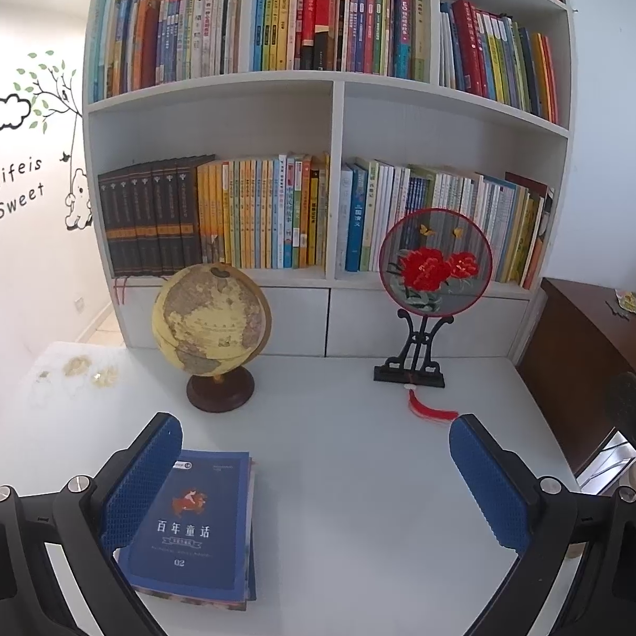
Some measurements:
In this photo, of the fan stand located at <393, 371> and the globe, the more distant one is the fan stand.
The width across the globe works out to 181mm.
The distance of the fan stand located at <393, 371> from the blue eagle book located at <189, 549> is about 501mm.
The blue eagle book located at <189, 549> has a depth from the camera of 293mm.
